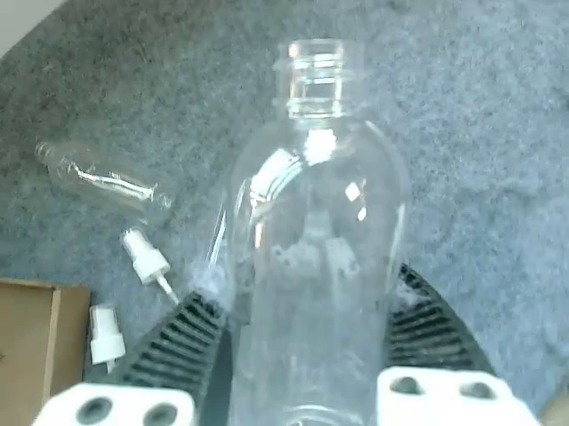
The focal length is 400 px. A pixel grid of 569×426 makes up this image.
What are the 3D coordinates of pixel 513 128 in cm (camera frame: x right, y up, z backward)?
(17.2, 6.3, -30.2)

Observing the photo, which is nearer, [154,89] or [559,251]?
[559,251]

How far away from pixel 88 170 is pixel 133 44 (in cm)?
11.7

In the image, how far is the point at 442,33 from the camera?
1.057 ft

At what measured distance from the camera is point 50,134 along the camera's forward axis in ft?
1.137

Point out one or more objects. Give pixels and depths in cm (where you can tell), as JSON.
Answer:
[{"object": "topless bottle", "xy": [102, 180], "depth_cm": 33.3}, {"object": "uncapped clear bottle", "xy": [311, 267]}]

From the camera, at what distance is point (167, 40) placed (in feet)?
1.145

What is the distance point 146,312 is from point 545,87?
0.351 meters

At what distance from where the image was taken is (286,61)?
0.332m

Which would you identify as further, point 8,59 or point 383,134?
point 8,59

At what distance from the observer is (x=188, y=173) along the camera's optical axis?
1.071ft

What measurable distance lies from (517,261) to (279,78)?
0.746 feet

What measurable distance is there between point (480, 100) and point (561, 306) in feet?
0.524

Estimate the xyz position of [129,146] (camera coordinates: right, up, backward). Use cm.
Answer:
(-12.9, 5.4, -33.6)

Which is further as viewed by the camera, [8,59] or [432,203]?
[8,59]

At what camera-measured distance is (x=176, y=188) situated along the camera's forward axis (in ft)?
1.066

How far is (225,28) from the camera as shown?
34.5 cm

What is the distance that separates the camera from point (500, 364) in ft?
0.907
